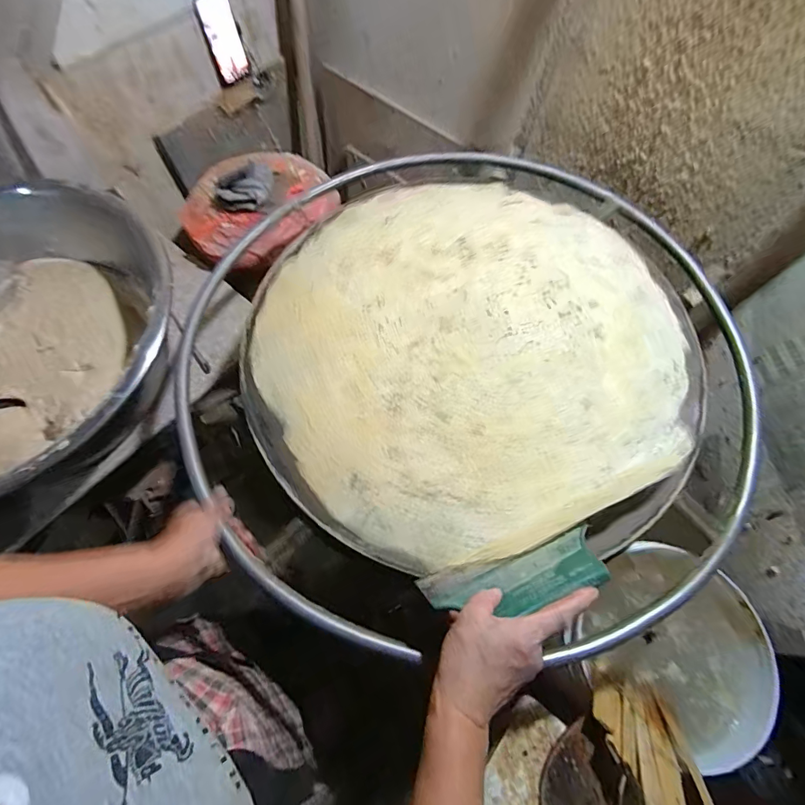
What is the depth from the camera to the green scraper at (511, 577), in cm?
42.7
